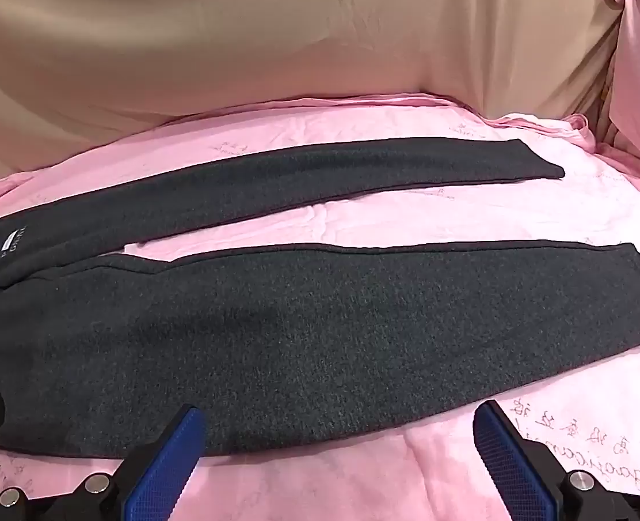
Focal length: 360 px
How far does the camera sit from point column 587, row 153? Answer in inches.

17.7

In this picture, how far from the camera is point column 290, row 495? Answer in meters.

0.140

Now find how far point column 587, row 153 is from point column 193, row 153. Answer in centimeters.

61.8

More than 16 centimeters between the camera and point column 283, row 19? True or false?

true

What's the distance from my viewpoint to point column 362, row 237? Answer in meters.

0.288

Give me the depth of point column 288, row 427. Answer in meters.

0.164

